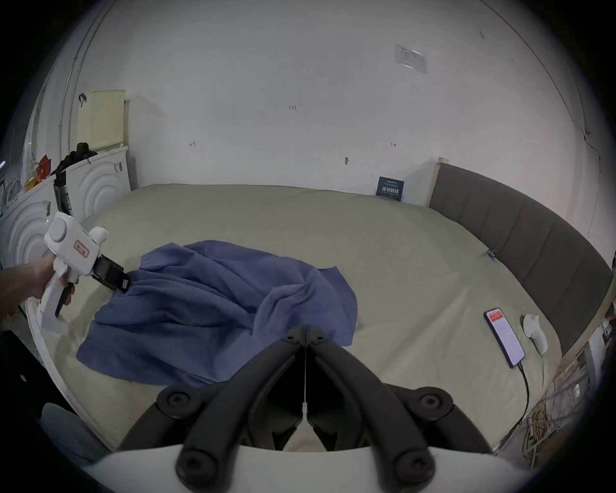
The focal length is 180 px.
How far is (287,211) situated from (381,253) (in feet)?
1.17

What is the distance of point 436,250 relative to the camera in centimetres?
48.2

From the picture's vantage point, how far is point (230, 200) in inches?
27.88

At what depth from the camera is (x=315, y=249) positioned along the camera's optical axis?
439mm

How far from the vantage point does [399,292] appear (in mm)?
334

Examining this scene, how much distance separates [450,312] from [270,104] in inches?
46.05

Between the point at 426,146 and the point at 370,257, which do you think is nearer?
the point at 370,257

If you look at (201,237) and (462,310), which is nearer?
(462,310)

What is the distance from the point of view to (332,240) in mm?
485

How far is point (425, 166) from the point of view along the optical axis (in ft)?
3.06

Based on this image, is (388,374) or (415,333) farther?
(415,333)

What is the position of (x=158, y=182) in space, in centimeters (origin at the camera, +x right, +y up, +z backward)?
(-111.8, 48.2, -99.8)

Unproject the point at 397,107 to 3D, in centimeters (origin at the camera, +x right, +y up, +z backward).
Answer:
(51.6, 80.6, -76.6)

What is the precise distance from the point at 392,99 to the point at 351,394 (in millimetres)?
1227

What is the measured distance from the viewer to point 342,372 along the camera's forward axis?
61mm

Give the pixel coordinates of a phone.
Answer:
[505,337]

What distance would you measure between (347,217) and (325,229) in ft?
0.51

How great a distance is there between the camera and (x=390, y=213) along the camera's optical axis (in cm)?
73.6
